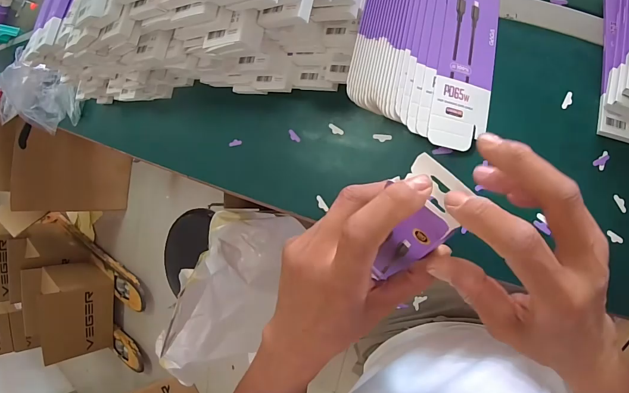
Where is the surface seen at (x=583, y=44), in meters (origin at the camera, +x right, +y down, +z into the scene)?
(0.299, -0.183, 0.308)

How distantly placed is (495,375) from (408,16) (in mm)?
402

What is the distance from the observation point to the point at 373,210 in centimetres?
19.4

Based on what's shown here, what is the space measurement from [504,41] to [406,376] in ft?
1.295

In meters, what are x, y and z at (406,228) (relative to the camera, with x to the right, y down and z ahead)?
(0.065, 0.023, 0.254)

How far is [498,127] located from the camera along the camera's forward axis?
0.350 m

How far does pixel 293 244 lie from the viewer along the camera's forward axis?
262 mm

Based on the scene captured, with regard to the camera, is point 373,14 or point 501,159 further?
point 373,14

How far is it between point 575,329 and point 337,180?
0.312 m

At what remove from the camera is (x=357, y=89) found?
0.358 m

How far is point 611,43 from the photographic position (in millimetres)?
273

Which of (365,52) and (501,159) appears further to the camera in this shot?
(365,52)

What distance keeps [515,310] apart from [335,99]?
326mm

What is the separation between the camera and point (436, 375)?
0.342 m

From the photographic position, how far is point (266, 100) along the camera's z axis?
1.594ft

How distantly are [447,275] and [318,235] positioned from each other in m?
0.089

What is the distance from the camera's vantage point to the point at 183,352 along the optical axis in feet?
1.982

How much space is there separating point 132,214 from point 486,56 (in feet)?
6.051

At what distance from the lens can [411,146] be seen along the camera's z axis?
393mm

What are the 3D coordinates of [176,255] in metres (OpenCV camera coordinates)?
(-0.403, 0.164, 0.992)
